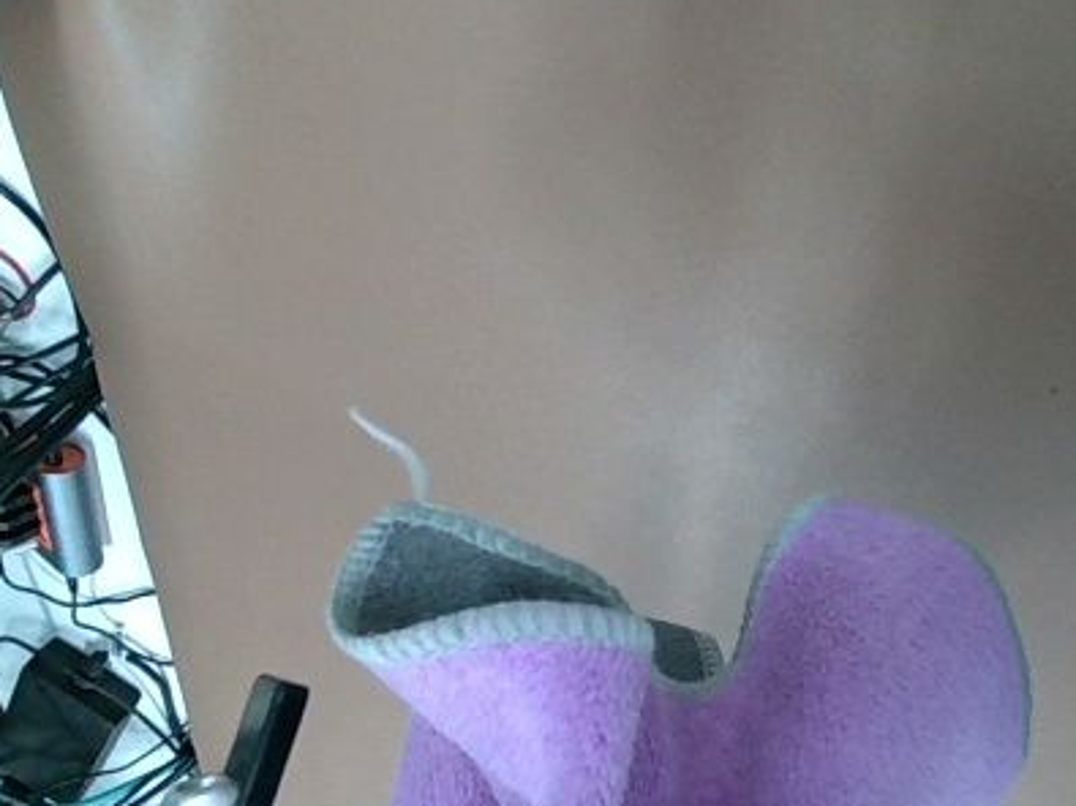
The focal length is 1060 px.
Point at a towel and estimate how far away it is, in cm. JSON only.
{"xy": [799, 785], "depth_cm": 16.9}
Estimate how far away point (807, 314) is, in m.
0.423
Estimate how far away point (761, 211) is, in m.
0.406
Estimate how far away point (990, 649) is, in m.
0.178
